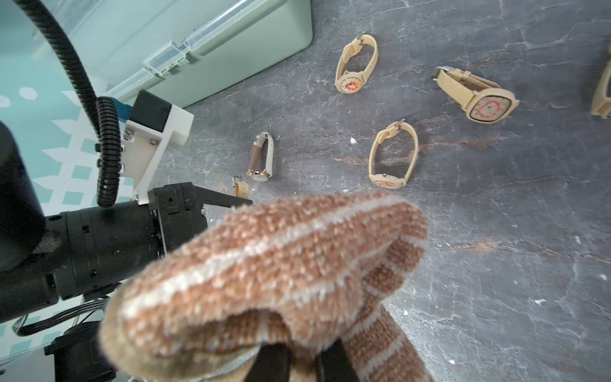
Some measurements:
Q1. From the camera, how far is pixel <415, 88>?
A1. 10.6 inches

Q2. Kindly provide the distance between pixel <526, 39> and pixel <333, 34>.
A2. 9.1 inches

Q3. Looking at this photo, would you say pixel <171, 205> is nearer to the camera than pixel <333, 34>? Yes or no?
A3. Yes

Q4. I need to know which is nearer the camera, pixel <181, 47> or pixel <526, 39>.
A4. Pixel <526, 39>

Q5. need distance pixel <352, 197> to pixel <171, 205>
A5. 5.7 inches

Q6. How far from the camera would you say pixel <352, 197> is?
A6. 3.0 inches

